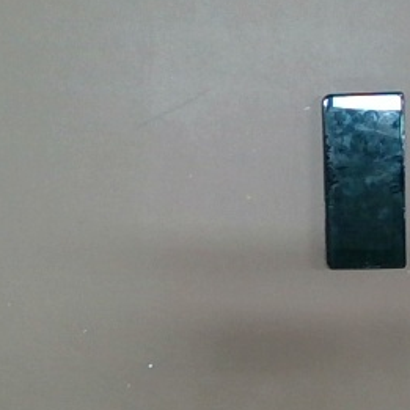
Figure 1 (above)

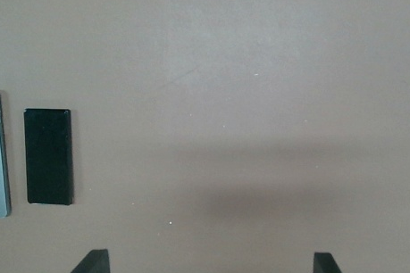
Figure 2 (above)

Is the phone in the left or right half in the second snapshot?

left

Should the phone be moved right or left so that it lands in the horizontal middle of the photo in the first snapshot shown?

left

